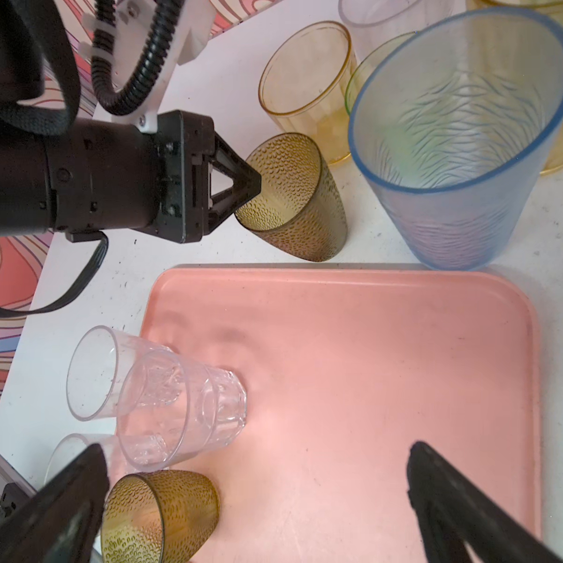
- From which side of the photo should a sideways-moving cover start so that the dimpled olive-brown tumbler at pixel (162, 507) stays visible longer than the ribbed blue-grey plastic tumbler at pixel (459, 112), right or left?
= right
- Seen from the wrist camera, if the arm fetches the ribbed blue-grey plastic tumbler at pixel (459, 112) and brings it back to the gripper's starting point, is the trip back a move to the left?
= yes
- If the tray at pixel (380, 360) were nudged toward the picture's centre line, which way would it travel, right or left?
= left
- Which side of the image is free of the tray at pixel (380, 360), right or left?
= left
